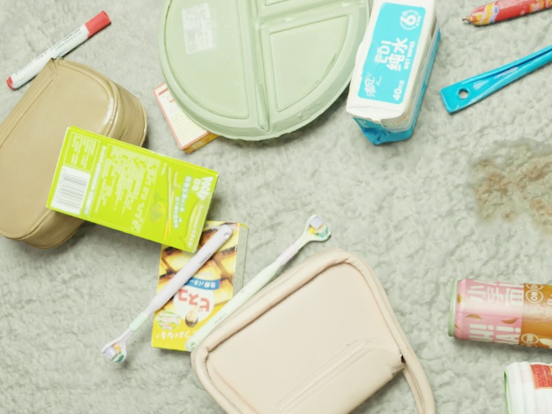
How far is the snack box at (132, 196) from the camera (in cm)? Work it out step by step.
Edges: (56, 164), (208, 211)
True size across the view ~ 16.0 cm
Apparent size = sqrt((208 - 56)**2 + (211 - 164)**2) = 159 px
Focal length ~ 770 px
Distance = focal length * true size / apparent size = 770 * 16.0 / 159 = 77.5 cm
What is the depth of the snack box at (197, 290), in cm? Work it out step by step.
Edges: (246, 225), (152, 346)
True size across the view ~ 16.2 cm
Apparent size = sqrt((246 - 152)**2 + (346 - 225)**2) = 153 px
Distance = focal length * true size / apparent size = 770 * 16.2 / 153 = 81.5 cm
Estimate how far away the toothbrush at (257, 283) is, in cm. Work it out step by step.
Edges: (191, 351), (322, 220)
True size across the view ~ 18.7 cm
Apparent size = sqrt((322 - 191)**2 + (351 - 220)**2) = 185 px
Distance = focal length * true size / apparent size = 770 * 18.7 / 185 = 77.8 cm
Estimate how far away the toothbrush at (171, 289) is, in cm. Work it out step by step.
Edges: (233, 229), (108, 359)
True size across the view ~ 18.6 cm
Apparent size = sqrt((233 - 108)**2 + (359 - 229)**2) = 180 px
Distance = focal length * true size / apparent size = 770 * 18.6 / 180 = 79.6 cm
